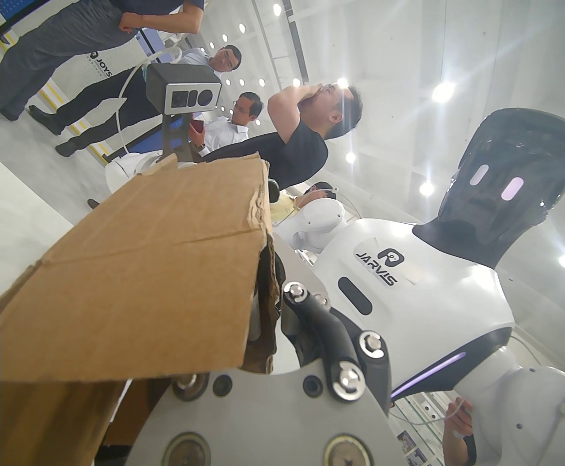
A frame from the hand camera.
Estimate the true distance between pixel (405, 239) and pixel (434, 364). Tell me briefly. They're about 177 millimeters apart.
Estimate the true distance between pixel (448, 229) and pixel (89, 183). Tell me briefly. They're about 2562 millimeters apart.
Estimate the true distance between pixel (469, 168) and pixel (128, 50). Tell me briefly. They're about 2997 millimeters apart.
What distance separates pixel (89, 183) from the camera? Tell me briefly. About 1887 millimeters from the camera.
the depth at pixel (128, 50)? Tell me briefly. Estimated at 1973 millimeters.
